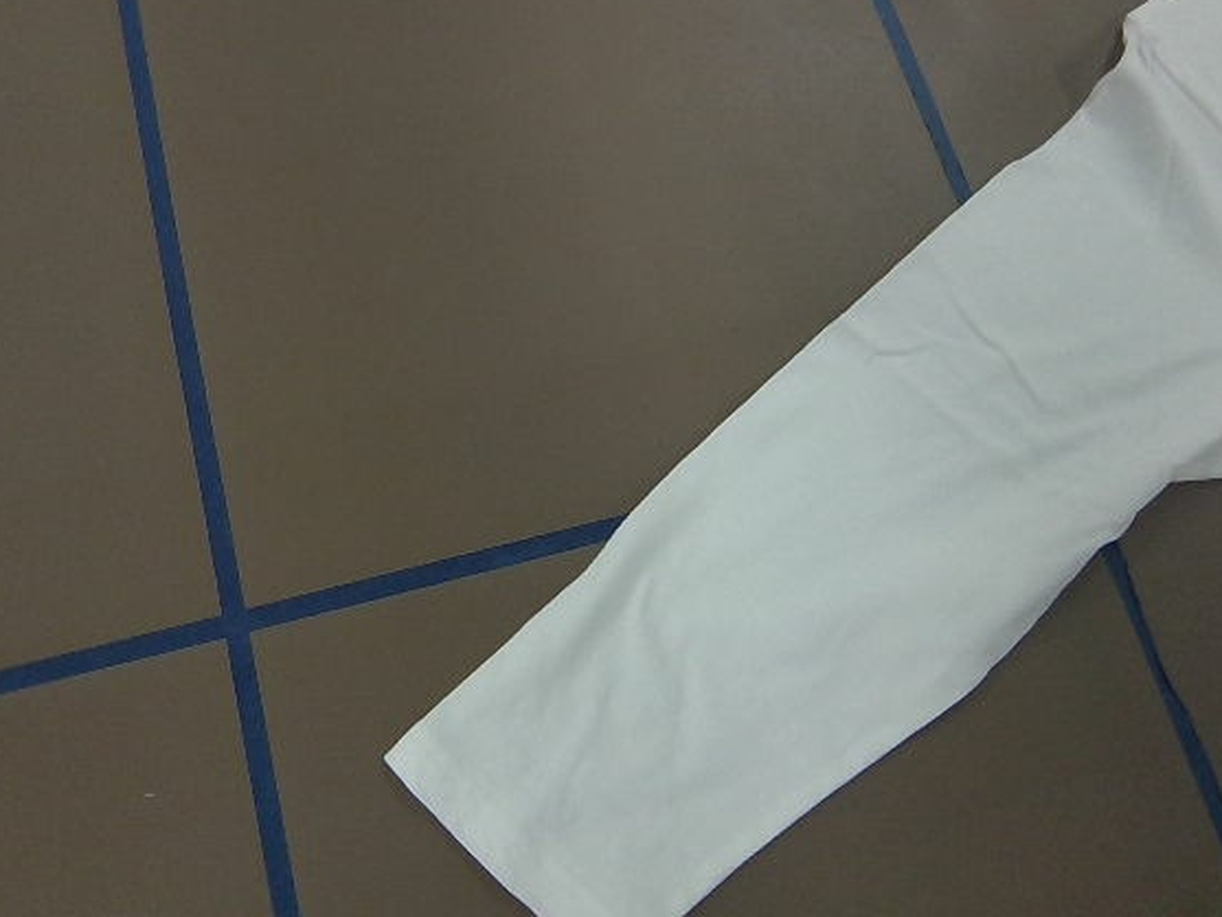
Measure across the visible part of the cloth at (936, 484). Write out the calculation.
True size: about 15.9 cm
Opposite edges: (803, 350), (1051, 599)
Apparent size = sqrt((1051 - 803)^2 + (599 - 350)^2) = 351 px
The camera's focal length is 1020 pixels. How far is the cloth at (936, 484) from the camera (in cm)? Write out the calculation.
Depth = focal length * true size / apparent size = 1020 * 15.9 / 351 = 46.2 cm
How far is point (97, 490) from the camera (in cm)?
45.4
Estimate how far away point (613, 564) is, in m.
0.460
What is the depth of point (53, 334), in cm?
47.4
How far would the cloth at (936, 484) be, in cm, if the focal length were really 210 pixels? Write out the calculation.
Depth = focal length * true size / apparent size = 210 * 15.9 / 351 = 9.5 cm
